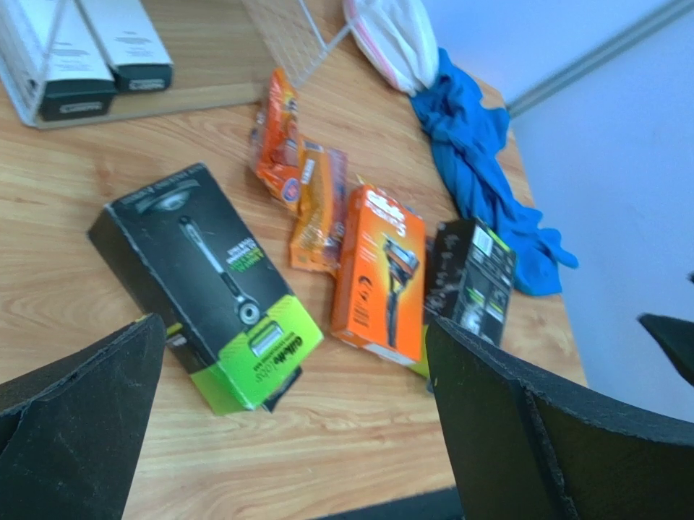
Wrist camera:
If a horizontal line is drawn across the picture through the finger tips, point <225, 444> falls below it.
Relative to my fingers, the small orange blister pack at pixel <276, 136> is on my left.
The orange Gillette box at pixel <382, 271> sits 35.1 centimetres from the gripper's fingertips.
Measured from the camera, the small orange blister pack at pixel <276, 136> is 49.1 centimetres away.
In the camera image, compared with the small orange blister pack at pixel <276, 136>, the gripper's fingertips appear lower.
